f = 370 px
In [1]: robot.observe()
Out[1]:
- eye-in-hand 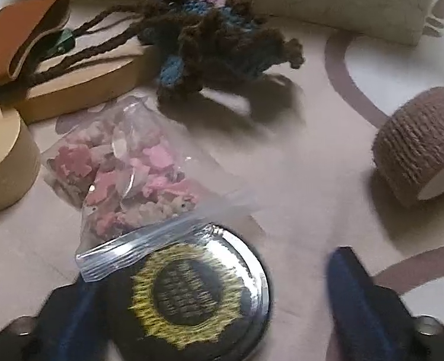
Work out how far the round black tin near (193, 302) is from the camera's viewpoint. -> 9.3 centimetres.
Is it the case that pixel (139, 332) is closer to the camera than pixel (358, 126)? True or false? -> True.
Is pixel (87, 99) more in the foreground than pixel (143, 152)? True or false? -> False.
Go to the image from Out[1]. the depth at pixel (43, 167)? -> 14.3 centimetres.
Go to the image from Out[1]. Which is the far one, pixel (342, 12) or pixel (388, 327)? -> Pixel (342, 12).
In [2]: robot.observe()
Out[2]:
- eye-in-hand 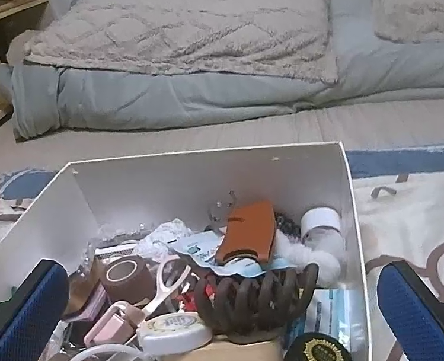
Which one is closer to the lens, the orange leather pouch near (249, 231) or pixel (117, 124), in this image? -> The orange leather pouch near (249, 231).
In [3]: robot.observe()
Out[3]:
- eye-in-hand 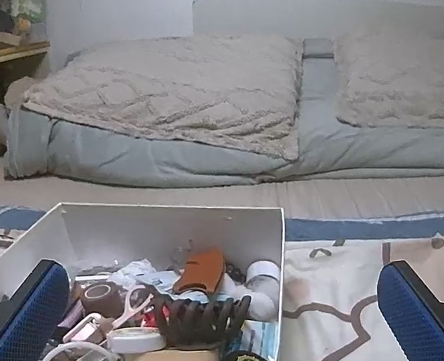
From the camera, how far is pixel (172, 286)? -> 38.0 centimetres.
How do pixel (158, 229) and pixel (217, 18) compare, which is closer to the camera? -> Pixel (158, 229).
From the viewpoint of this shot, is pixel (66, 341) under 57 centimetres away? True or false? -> True.
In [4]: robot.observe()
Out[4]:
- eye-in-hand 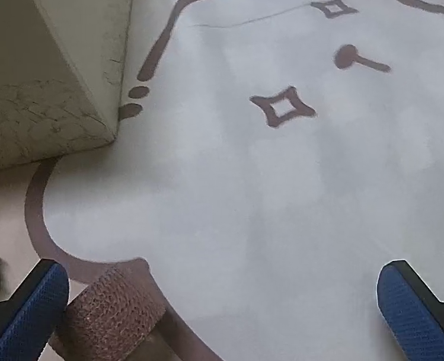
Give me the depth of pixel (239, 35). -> 22.1 centimetres.
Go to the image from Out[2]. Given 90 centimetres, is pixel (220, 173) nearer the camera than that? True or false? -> True.
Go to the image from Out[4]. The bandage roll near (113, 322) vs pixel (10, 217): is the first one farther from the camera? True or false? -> False.
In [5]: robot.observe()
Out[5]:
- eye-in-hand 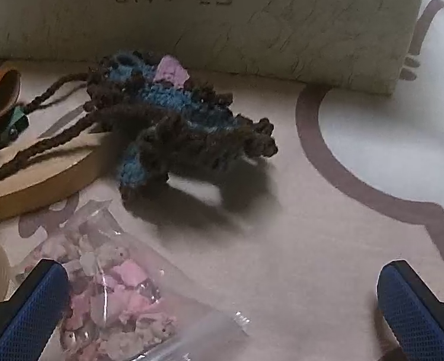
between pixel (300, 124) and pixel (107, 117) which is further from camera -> Pixel (300, 124).
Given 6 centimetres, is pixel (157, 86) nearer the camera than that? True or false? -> False.
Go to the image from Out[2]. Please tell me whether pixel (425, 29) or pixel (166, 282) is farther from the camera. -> Pixel (425, 29).
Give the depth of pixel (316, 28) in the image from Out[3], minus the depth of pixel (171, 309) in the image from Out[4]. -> 90.4 centimetres.
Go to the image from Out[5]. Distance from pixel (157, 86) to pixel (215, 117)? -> 2.6 centimetres.
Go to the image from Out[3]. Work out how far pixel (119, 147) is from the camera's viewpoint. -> 79.6 centimetres.
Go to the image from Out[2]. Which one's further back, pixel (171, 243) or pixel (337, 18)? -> Pixel (337, 18).
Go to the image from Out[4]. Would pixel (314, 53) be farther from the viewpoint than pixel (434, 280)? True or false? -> True.
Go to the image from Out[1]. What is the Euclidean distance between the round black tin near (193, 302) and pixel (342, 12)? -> 16.7 centimetres.
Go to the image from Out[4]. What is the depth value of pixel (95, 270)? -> 15.1 centimetres.
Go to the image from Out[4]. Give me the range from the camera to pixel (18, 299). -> 8.5 centimetres.
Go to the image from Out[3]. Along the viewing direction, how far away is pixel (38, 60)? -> 120.1 centimetres.
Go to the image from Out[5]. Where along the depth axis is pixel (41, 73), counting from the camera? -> 20.6 centimetres.
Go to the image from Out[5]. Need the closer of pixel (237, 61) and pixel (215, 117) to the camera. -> Pixel (215, 117).
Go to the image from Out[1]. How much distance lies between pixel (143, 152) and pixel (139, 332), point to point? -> 6.0 centimetres.
